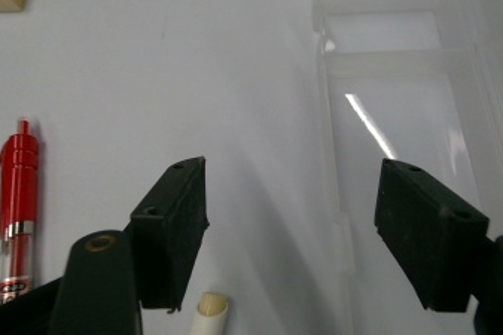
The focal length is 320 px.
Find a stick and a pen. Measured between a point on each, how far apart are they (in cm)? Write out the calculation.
Stick: pixel (212, 313), depth ≈ 12.8 cm
Pen: pixel (17, 201), depth ≈ 14.4 cm
Difference across the image ≈ 9.9 cm
Depth difference = 14.4 − 12.8 = 1.6 cm
Straight-line distance = √(difference across the image² + depth difference²) = √(9.9² + 1.6²) = 10.0 cm
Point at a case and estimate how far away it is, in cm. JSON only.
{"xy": [399, 127], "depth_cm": 15.7}
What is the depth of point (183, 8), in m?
0.186
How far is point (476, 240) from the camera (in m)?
0.066
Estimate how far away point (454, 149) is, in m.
0.152
